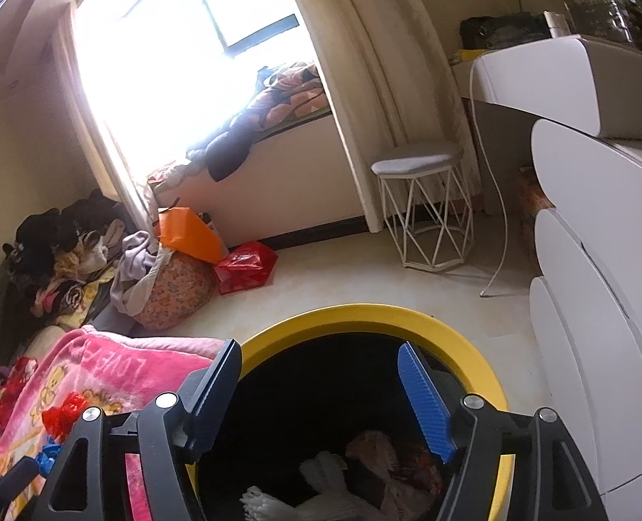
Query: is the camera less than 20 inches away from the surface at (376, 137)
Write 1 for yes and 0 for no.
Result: 0
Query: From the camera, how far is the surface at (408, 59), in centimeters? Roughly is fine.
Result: 85 centimeters
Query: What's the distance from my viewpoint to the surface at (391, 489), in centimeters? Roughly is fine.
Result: 25 centimeters
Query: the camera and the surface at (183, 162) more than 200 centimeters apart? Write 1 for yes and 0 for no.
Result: 0
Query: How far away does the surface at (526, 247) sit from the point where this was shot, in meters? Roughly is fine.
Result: 0.85 meters
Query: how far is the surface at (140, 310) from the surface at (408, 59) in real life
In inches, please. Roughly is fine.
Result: 69 inches
